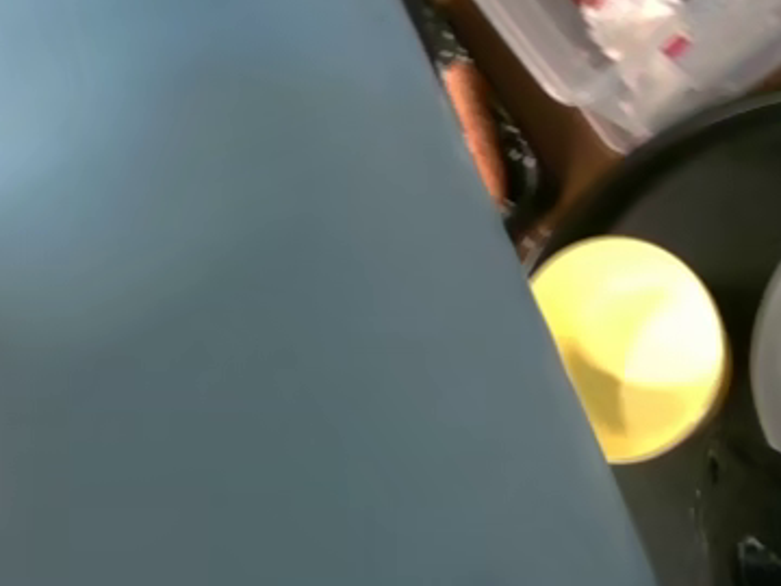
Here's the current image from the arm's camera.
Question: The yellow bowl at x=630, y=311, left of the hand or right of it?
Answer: The yellow bowl at x=630, y=311? right.

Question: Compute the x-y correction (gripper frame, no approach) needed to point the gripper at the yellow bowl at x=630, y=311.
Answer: It's 0.170 m right and 0.162 m down.

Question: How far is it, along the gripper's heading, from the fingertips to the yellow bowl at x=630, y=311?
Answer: Roughly 0.283 m.

